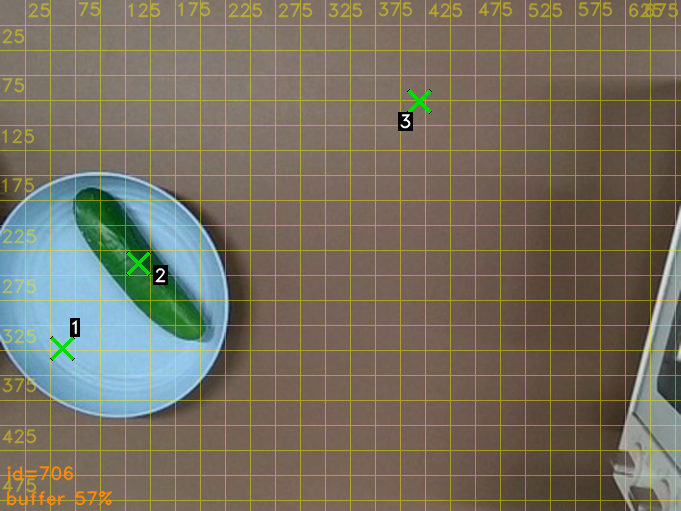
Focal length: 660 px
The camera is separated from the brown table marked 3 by 22.9 inches.
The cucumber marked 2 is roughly 1.7 inches across.
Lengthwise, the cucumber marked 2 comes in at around 6.4 inches.
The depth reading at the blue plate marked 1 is 24.5 inches.
